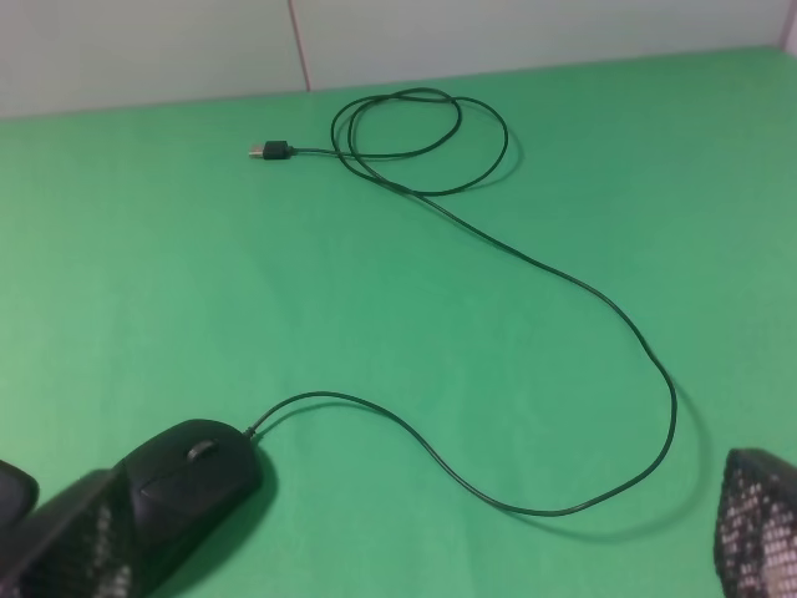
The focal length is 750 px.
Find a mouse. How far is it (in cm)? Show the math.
Position in the image: (189, 476)
Endpoints: (134, 450), (212, 530)
Size in pixels = √((212 − 134)² + (530 − 450)²) = 112 px
Physical size ≈ 6.0 cm
Distance = focal length × physical size ÷ size in pixels = 750 × 6.0 ÷ 112 = 40.2 cm
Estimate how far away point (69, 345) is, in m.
0.492
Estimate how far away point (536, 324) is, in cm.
46.9
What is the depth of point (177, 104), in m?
0.682
